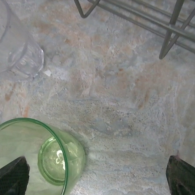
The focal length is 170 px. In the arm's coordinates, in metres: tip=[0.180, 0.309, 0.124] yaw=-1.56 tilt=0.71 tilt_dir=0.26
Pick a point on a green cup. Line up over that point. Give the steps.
Green cup: pixel (40, 160)
Where the gripper would land: (117, 153)
Offset right in the image ≈ -0.099 m
Offset up in the image ≈ -0.009 m
Image right, in the arm's axes = (cos(yaw), sin(yaw)) = (cos(-1.56), sin(-1.56)) = (0.011, -1.000)
Image up, in the arm's axes = (-sin(yaw), cos(yaw)) = (1.000, 0.011)
Move = offset right * image right + offset up * image up = -0.099 * (0.011, -1.000) + (-0.009) * (1.000, 0.011) = (-0.010, 0.099) m
Goal = tip + move = (0.180, 0.309) + (-0.010, 0.099) = (0.170, 0.408) m
Length of the move = sqrt((-0.010)^2 + 0.099^2) = 0.100 m
Lined up to begin with (within 0.02 m)? 0.100 >= 0.02, so no
